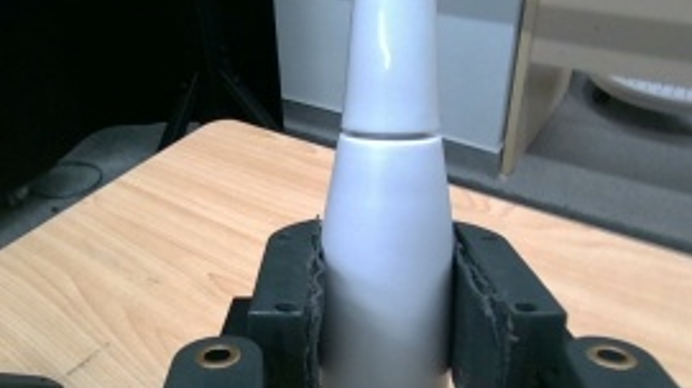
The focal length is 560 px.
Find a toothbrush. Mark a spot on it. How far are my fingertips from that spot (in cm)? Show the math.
Where the fingertips would meet: pixel (380, 264), depth ≈ 11.2 cm
Toothbrush: pixel (384, 259), depth ≈ 8.8 cm
Ahead = object depth − fingertip depth = 8.8 − 11.2 = -2.4 cm
Right of the fingertips ≈ -0.1 cm
Down from the fingertips ≈ -0.2 cm
Total distance = √(ahead² + right² + down²) = √((-2.4)² + (-0.1)² + (-0.2)²) = 2.4 cm
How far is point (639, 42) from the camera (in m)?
1.142
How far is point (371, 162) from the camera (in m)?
0.086
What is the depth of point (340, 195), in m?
0.089
